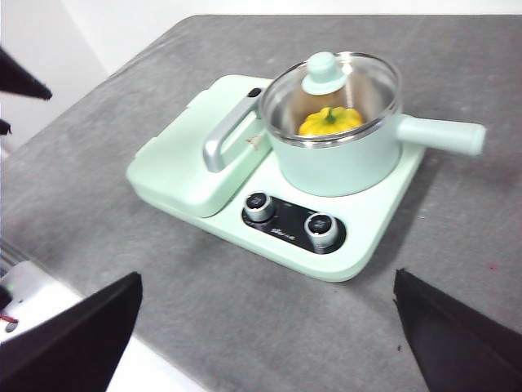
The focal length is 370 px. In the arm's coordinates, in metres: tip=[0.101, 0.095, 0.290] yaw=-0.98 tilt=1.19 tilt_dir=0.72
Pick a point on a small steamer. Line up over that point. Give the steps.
Small steamer: at (338, 159)
Where the gripper would land: below the picture
Offset right in the picture ≈ 0.029 m
Offset up in the picture ≈ 0.238 m
Picture right, in the arm's axes = (cos(yaw), sin(yaw)) = (cos(-0.98), sin(-0.98)) = (0.557, -0.830)
Picture up, in the arm's axes = (-sin(yaw), cos(yaw)) = (0.830, 0.557)
Move = offset right × picture right + offset up × picture up = 0.029 × (0.557, -0.830) + 0.238 × (0.830, 0.557) = (0.214, 0.108) m
New position = tip + move = (0.101, 0.095) + (0.214, 0.108) = (0.315, 0.203) m
Distance to move = √(0.214² + 0.108²) = 0.240 m
Lined up before moving (within 0.02 m)? 0.240 ≥ 0.02, so no
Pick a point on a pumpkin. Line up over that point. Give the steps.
Pumpkin: at (330, 122)
Where the gripper would land: below the picture
Offset right in the picture ≈ 0.028 m
Offset up in the picture ≈ 0.313 m
Picture right, in the arm's axes = (cos(yaw), sin(yaw)) = (cos(-0.98), sin(-0.98)) = (0.557, -0.830)
Picture up, in the arm's axes = (-sin(yaw), cos(yaw)) = (0.830, 0.557)
Move = offset right × picture right + offset up × picture up = 0.028 × (0.557, -0.830) + 0.313 × (0.830, 0.557) = (0.275, 0.151) m
New position = tip + move = (0.101, 0.095) + (0.275, 0.151) = (0.376, 0.246) m
Distance to move = √(0.275² + 0.151²) = 0.314 m
Lined up before moving (within 0.02 m)? 0.314 ≥ 0.02, so no
